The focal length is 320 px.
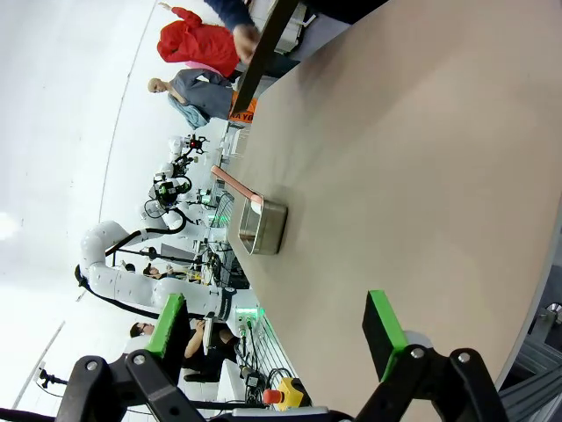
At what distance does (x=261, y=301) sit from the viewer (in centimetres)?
70.4

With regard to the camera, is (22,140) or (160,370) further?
(22,140)

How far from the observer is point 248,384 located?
0.980m

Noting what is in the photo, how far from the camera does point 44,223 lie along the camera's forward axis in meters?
3.776

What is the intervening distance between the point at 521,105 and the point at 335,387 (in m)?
0.368

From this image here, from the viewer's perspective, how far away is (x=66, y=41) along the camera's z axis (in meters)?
3.312

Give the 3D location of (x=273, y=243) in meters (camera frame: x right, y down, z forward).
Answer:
(-0.017, 0.052, 0.644)

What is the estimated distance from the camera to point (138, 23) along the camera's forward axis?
3621 millimetres

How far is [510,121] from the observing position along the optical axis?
199 mm

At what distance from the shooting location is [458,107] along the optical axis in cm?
25.6

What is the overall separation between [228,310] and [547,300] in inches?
43.49

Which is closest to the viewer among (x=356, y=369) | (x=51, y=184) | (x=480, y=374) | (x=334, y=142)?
(x=480, y=374)

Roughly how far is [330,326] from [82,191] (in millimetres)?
4584

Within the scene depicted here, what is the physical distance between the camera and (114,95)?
3.773m

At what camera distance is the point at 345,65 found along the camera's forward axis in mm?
507

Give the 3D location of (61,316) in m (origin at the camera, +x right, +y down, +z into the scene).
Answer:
(-2.982, 1.339, 3.426)

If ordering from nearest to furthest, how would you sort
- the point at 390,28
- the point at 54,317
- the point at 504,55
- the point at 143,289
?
the point at 504,55 < the point at 390,28 < the point at 143,289 < the point at 54,317

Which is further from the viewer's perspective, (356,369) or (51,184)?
(51,184)

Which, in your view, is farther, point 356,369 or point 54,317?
point 54,317

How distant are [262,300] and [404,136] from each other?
19.61 inches

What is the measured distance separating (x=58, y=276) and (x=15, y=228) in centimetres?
102.3

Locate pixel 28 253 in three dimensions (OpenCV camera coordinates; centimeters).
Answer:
(-384.7, 54.6, 372.7)

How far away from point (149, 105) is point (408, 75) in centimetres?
436.5
